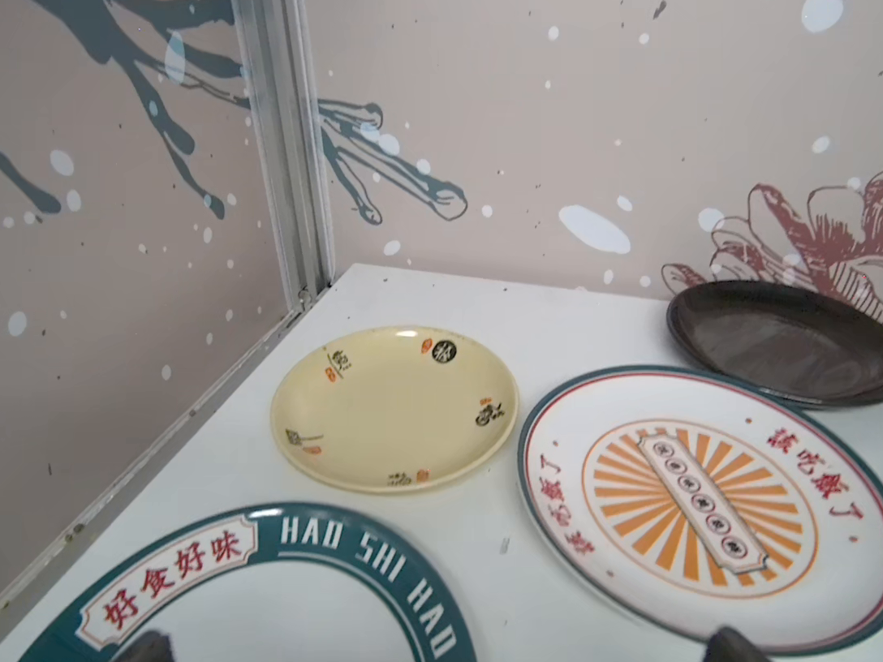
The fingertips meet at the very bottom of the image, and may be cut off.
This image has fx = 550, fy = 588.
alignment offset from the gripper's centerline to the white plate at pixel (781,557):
right by 6.5 in, down by 4.4 in
